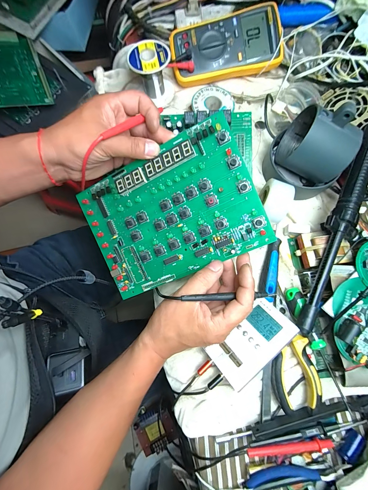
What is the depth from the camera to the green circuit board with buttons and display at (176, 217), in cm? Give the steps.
Opposite edges: (90, 229), (248, 168)
Actual size across the line of sight ≈ 21.2 cm
Apparent size = √((248 − 90)² + (229 − 168)²) = 169 px
Focal length ≈ 230 px
Distance from the camera = focal length × actual size ÷ apparent size = 230 × 21.2 ÷ 169 = 28.9 cm
